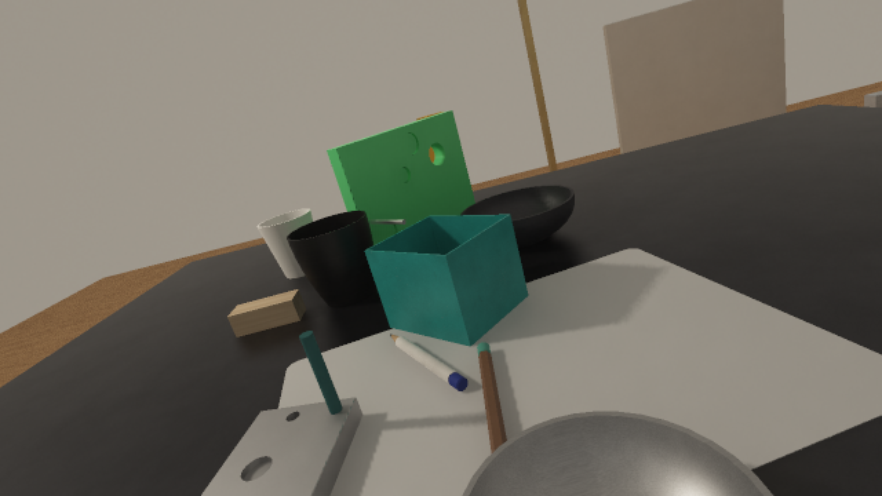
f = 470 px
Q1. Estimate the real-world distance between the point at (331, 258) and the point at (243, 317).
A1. 12.6 cm

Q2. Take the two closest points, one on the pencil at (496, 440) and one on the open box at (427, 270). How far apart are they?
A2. 1.4 cm

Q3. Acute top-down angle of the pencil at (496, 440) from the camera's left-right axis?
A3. 90°

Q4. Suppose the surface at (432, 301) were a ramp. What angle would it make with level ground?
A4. 90°

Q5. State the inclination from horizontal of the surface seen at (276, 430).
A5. 0°

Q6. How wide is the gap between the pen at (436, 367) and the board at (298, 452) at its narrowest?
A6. 5.8 cm

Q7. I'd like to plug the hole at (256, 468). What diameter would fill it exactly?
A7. 1.9 cm

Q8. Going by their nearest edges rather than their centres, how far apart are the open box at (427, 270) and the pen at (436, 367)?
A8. 1.4 cm

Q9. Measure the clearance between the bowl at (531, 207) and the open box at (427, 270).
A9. 6.1 cm

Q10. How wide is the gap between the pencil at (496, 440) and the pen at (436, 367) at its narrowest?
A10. 1.0 cm

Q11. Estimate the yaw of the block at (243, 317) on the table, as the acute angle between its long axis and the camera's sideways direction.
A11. 3°

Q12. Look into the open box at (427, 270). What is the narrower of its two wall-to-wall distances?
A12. 8.5 cm

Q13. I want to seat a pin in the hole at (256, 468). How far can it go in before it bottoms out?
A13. 0.4 cm

